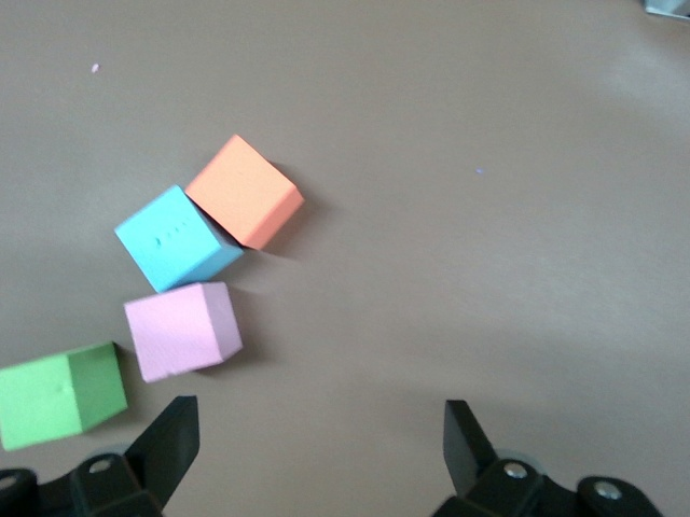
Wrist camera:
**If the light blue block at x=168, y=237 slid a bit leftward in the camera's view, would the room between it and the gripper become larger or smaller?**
larger

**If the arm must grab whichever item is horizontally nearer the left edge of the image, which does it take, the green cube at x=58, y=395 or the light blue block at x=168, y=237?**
the green cube

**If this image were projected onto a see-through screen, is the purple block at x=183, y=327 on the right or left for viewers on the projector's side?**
left

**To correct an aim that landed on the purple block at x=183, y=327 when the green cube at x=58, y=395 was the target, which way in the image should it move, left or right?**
left

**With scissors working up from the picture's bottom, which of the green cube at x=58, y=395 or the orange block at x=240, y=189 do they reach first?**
the green cube

